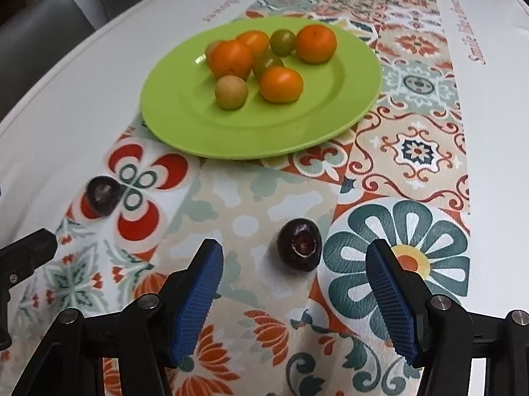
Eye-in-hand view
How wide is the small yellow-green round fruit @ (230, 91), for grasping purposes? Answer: I'd estimate 2.7 cm.
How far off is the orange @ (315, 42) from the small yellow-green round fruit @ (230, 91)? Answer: Looks like 9.4 cm.
